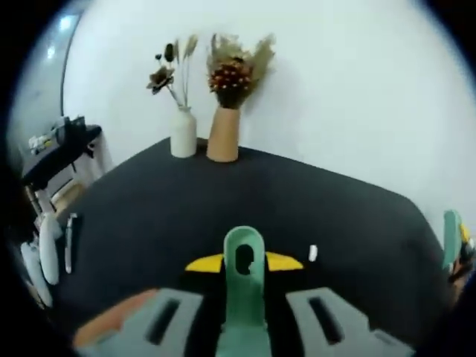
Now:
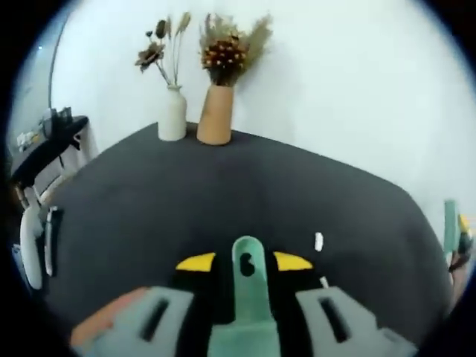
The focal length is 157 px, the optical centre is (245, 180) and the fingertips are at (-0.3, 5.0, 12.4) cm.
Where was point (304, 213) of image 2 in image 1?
[304, 225]
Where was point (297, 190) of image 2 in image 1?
[300, 203]
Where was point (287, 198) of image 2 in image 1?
[289, 212]
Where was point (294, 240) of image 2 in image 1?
[294, 248]
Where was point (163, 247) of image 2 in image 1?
[175, 251]
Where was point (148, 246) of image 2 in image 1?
[161, 251]
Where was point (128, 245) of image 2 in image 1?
[143, 249]
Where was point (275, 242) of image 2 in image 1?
[275, 247]
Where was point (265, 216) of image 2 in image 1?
[267, 227]
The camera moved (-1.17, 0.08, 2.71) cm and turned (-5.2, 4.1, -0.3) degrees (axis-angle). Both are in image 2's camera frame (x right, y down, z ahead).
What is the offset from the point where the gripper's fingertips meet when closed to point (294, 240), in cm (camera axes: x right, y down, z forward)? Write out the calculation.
In image 1: (294, 248)
Lens distortion: too large to triangulate
Depth by eye ≈ 18.8 cm
Right of the camera ≈ 6.4 cm
Down from the camera ≈ 7.9 cm
Offset = (right, down, depth) - fingertips = (6.4, 7.9, 18.8) - (-0.3, 5.0, 12.4) = (6.7, 2.9, 6.4) cm
Is that point where the fingertips would close? no
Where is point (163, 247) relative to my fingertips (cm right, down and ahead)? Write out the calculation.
In image 1: (175, 251)
Lens distortion: too large to triangulate
Depth by eye ≈ 14.5 cm
Right of the camera ≈ -9.0 cm
Down from the camera ≈ 7.4 cm
Offset = (right, down, depth) - fingertips = (-9.0, 7.4, 14.5) - (-0.3, 5.0, 12.4) = (-8.7, 2.4, 2.1) cm
Is that point where the fingertips would close? no
